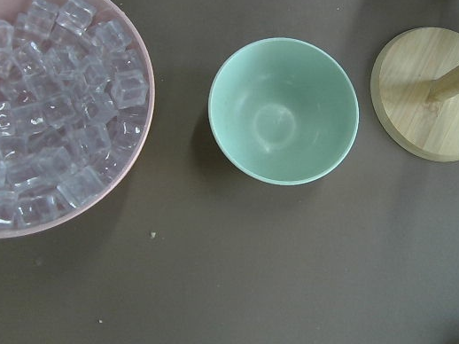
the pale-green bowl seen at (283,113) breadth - 133mm
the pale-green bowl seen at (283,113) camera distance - 408mm
